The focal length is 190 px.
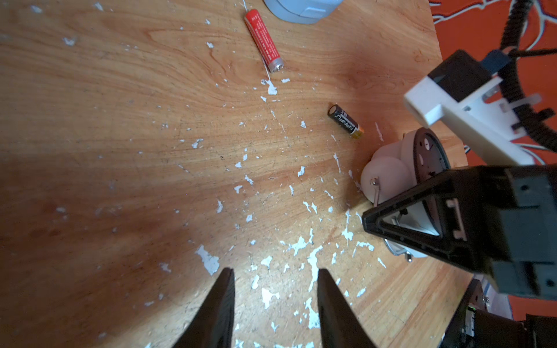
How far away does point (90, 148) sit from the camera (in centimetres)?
10.4

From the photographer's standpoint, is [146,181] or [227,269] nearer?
[227,269]

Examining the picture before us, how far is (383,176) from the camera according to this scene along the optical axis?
200 mm

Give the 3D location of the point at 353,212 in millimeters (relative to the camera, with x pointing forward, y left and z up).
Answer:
(216, -79, -46)

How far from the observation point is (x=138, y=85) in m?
0.121

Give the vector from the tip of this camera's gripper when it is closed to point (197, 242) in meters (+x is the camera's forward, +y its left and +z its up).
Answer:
(0.031, 0.055, 0.006)

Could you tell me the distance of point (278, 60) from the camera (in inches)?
6.77

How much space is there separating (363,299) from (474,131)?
174mm

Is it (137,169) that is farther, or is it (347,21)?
(347,21)

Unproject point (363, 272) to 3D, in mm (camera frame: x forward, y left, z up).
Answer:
(211, -88, -105)

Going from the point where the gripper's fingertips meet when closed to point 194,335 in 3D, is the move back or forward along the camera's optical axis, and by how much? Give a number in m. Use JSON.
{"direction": "back", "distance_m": 0.035}

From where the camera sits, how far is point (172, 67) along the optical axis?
133 millimetres

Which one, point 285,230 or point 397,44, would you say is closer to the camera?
point 285,230

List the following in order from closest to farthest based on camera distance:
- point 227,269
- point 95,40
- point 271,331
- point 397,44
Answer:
point 227,269 → point 95,40 → point 271,331 → point 397,44

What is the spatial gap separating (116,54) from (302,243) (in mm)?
180

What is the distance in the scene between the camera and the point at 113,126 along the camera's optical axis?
0.363 ft

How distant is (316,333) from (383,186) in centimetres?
14.0

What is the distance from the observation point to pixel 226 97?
0.152 m

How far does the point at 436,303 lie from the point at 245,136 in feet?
1.177

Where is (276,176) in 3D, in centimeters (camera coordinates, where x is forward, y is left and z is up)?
(16.7, 0.4, -0.6)

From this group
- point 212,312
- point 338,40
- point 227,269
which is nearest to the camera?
point 212,312

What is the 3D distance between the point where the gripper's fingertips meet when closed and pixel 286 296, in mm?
75

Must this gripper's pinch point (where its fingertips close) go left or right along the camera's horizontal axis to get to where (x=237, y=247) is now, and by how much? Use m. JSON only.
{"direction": "left", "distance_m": 0.032}

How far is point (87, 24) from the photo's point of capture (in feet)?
0.364

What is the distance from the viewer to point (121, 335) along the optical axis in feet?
0.328

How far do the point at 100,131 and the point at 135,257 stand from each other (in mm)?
68

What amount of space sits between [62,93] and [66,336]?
0.110m
